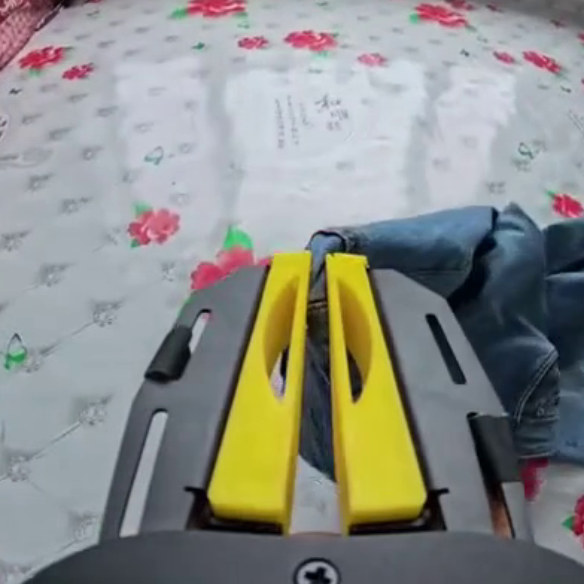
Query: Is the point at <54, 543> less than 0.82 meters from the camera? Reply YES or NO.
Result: YES.
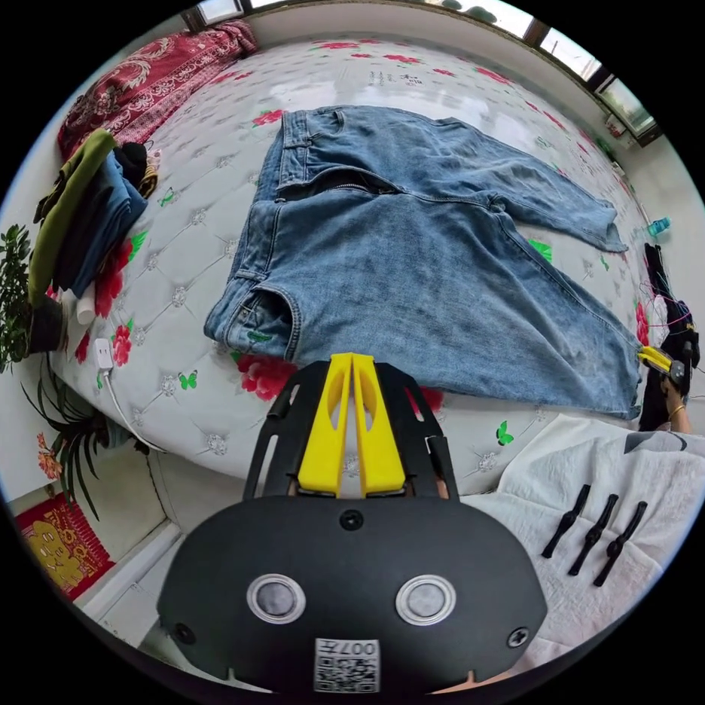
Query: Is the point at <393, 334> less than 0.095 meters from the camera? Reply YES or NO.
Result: NO.
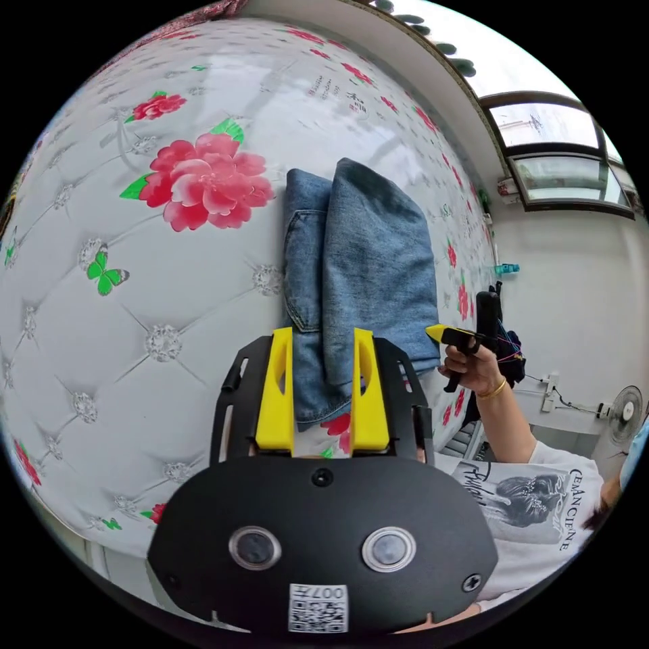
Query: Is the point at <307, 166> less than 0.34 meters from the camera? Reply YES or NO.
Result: YES.
